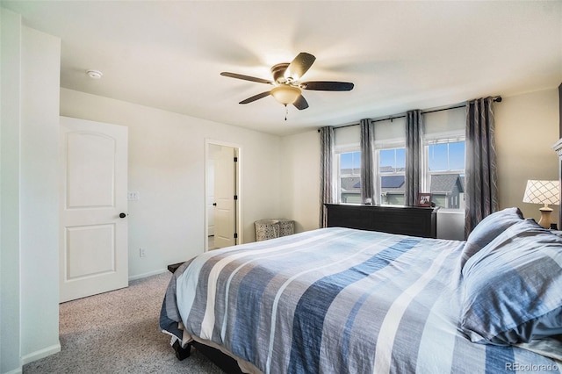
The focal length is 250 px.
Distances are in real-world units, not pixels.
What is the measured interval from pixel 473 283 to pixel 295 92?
197 centimetres

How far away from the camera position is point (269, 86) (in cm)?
296

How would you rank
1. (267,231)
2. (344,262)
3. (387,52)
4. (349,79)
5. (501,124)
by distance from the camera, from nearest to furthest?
(344,262) < (387,52) < (349,79) < (501,124) < (267,231)

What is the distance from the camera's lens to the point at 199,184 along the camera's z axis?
166 inches

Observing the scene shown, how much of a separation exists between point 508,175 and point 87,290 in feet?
17.9

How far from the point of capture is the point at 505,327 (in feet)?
2.66

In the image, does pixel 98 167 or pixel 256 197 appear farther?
pixel 256 197

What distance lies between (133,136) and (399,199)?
430 cm

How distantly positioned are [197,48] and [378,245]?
233 centimetres

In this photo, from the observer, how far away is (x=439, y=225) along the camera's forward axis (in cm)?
385

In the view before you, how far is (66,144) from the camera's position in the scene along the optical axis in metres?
2.78

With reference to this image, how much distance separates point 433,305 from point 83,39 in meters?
3.00

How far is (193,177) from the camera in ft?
13.6

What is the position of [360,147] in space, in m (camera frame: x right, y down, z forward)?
(1.44, -0.71, 4.47)

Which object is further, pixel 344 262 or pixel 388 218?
pixel 388 218

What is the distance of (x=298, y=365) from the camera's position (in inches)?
43.1

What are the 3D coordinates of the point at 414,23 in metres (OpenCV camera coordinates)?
(0.99, -1.21, 1.82)

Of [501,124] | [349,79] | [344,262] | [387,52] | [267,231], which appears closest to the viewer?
[344,262]

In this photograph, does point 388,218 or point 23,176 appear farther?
point 388,218

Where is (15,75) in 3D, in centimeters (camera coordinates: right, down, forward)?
(-184, -78, 171)

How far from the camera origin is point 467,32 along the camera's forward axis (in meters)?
1.93

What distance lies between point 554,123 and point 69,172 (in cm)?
573

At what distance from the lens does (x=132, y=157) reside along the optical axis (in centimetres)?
348
